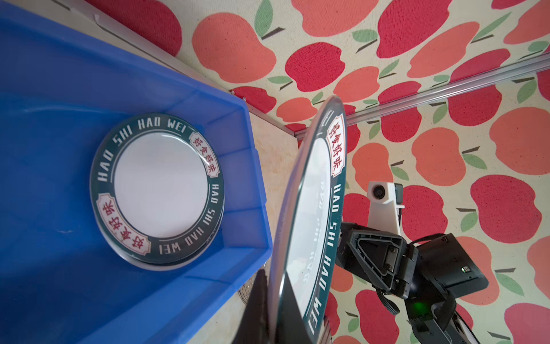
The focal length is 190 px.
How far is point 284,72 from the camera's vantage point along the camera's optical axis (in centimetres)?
46.9

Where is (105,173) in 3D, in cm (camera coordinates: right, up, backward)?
(-16.7, -0.5, -19.4)

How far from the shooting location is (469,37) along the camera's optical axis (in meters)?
0.456

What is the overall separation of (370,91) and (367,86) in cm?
4.1

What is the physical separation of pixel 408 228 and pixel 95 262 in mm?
832

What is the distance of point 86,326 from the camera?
181 millimetres

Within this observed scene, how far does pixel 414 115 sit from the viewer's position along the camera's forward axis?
69.4 centimetres

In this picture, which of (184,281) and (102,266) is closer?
(102,266)

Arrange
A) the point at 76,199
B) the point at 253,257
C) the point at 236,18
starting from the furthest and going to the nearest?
the point at 236,18 → the point at 253,257 → the point at 76,199

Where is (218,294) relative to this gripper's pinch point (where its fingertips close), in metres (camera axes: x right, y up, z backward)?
(-0.057, -0.078, -0.116)

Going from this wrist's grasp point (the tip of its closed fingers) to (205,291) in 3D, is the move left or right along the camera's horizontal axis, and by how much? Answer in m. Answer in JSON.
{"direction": "left", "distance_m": 0.074}

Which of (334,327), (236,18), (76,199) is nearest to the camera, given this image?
(76,199)

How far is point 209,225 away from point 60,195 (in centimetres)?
16.6

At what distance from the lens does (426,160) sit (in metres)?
0.669

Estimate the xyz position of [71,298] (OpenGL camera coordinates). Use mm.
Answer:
(-184, -112, -176)

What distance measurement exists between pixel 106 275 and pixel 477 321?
943 millimetres

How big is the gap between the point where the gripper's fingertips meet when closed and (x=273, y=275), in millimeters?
20

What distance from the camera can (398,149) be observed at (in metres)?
0.712

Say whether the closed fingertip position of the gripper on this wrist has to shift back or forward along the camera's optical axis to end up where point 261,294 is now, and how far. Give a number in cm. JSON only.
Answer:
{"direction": "back", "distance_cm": 1.9}

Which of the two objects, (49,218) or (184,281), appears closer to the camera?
(49,218)

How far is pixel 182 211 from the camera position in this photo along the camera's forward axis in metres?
0.273

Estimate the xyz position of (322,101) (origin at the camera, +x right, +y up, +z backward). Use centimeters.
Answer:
(17.5, 21.0, -64.7)

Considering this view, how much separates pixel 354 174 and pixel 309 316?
27.75 inches

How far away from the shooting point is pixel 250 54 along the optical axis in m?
0.395

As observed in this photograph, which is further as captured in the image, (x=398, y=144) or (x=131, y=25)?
(x=398, y=144)

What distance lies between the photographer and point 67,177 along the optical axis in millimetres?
187

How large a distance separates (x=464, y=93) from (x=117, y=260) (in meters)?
0.966
